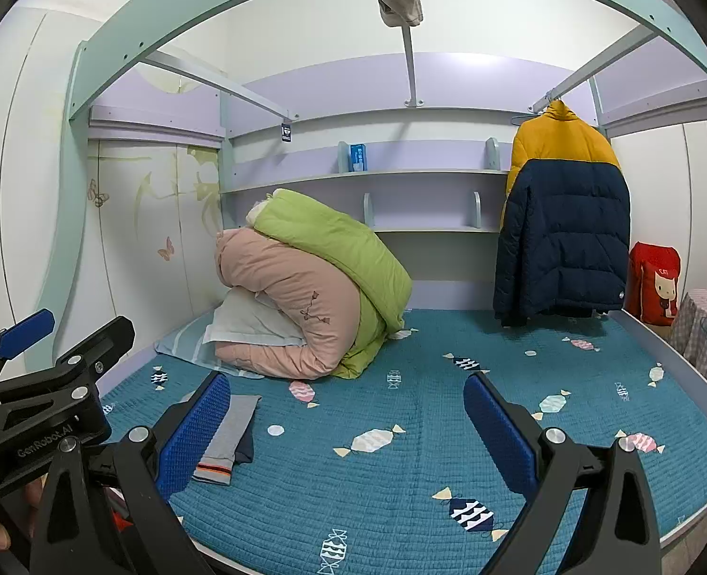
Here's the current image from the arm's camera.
**Question:** Please report the distance between the lens and the point at (472,306). Report lengths in inches.
**Answer:** roughly 50.4 inches

**Question:** depth of the point at (169,80)
Report lengths in inches.
**Answer:** roughly 31.8 inches

**Question:** Looking at this photo, is the point at (577,312) or the point at (321,506) farther from where the picture was taken?
**Answer:** the point at (577,312)

**Question:** Going by depth from the camera, is the point at (375,89) the nearer one relative to the point at (570,268)?
**Answer:** no

**Question:** What is the distance between the point at (375,89) and the point at (143,141), measured point to point? Report lengths in inches.
**Answer:** roughly 38.5 inches

